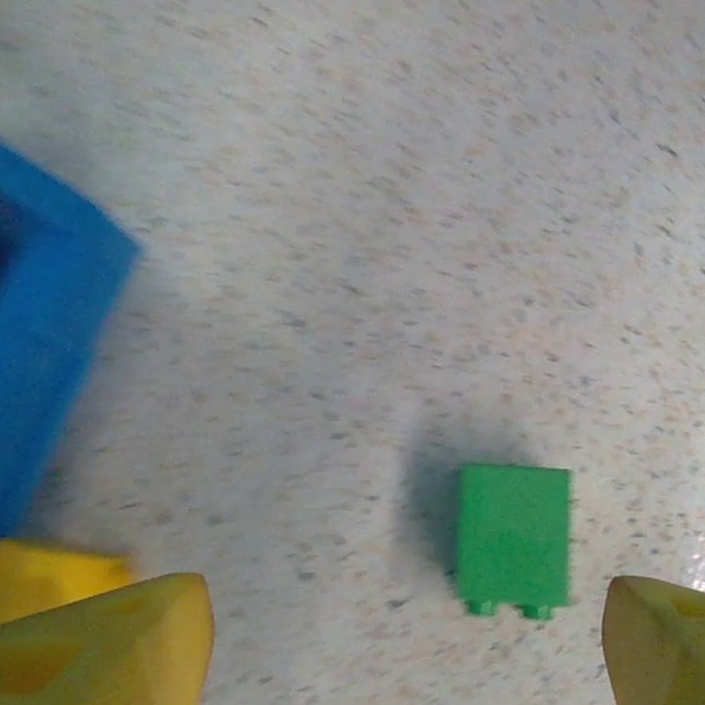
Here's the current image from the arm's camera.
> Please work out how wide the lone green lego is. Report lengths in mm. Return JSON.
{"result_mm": 32}
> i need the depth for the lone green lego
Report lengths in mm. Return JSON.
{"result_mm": 177}
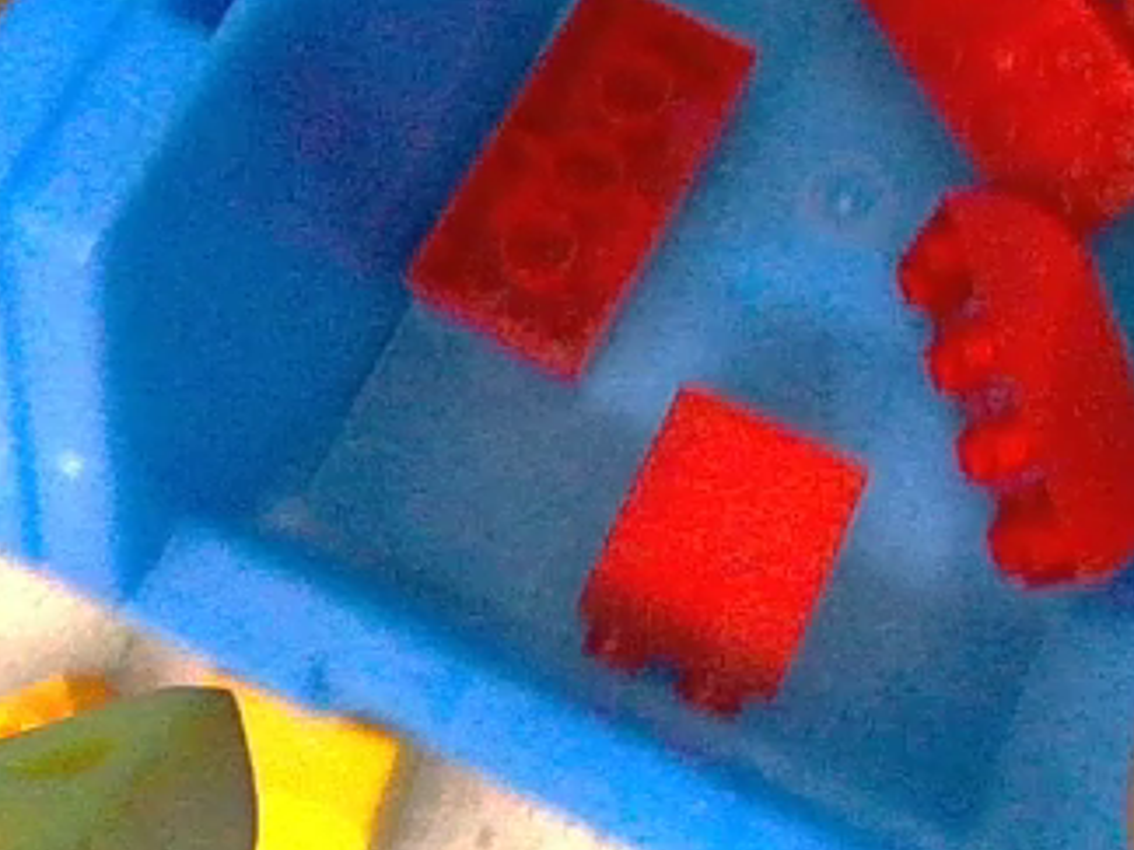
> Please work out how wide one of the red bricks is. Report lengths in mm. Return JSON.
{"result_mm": 32}
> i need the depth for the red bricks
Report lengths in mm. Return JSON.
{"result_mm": 229}
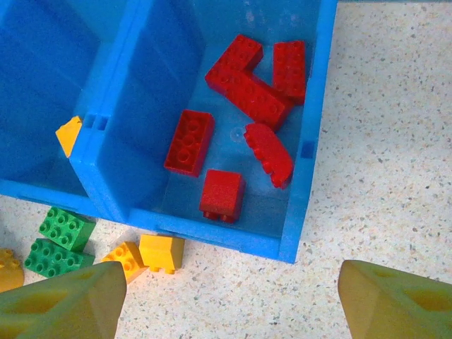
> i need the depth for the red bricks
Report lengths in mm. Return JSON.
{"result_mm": 281}
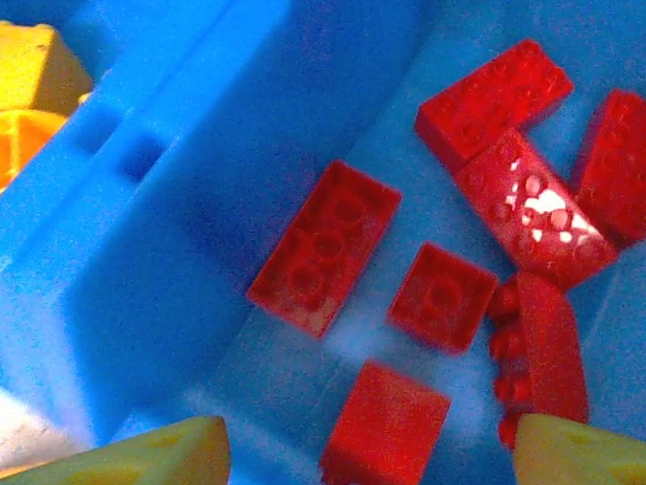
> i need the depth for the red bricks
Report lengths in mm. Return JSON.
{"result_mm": 178}
